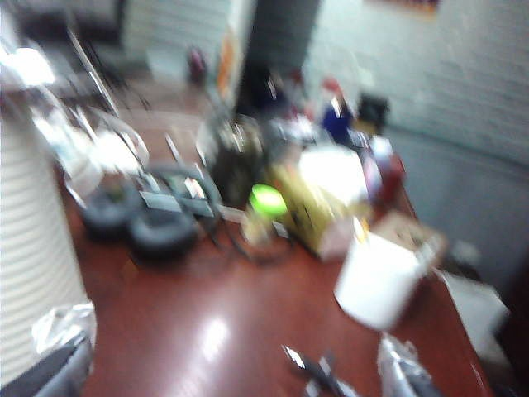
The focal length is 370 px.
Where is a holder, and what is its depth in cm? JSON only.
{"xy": [376, 282], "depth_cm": 46.8}
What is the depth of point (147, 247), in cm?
47.8
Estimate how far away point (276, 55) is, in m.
1.126
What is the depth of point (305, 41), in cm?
120.4
